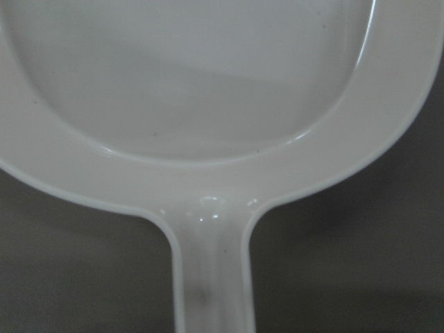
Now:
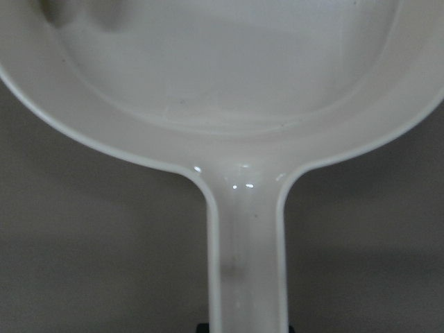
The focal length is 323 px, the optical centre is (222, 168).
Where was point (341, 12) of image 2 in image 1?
out of view
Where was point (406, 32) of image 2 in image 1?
out of view
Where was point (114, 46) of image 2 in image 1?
out of view
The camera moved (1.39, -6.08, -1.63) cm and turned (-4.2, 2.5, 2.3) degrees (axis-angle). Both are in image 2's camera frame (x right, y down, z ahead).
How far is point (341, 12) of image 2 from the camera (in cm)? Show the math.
Match in image 1: out of view, so can't triangulate
Estimated depth ≈ 17.2 cm
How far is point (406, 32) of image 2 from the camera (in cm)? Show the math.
Match in image 1: out of view, so can't triangulate
Estimated depth ≈ 15.9 cm
